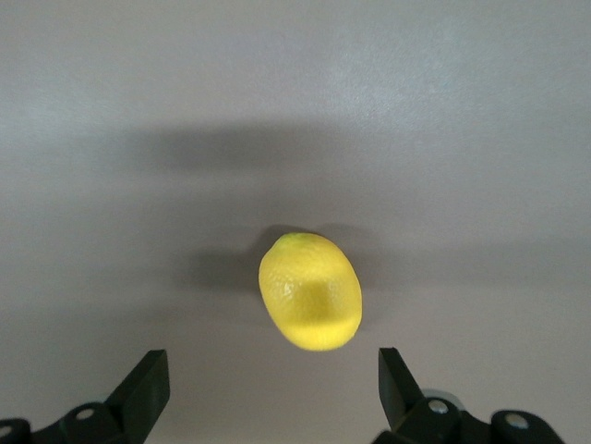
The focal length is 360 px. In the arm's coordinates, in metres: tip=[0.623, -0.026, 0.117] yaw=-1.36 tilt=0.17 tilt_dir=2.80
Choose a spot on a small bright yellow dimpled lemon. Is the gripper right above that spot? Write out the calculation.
Small bright yellow dimpled lemon: at (308, 282)
Where the gripper would land: (288, 293)
Offset right in the image ≈ 0.013 m
Offset up in the image ≈ 0.007 m
Image right, in the arm's axes = (cos(yaw), sin(yaw)) = (cos(-1.36), sin(-1.36)) = (0.209, -0.978)
Image up, in the arm's axes = (-sin(yaw), cos(yaw)) = (0.978, 0.209)
Move = offset right · image right + offset up · image up = 0.013 · (0.209, -0.978) + 0.007 · (0.978, 0.209) = (0.010, -0.011) m
Target = tip + move = (0.623, -0.026) + (0.010, -0.011) = (0.633, -0.037) m
Distance to move = √(0.010² + (-0.011)²) = 0.015 m
Lined up (within 0.02 m)? 0.015 < 0.02, so yes
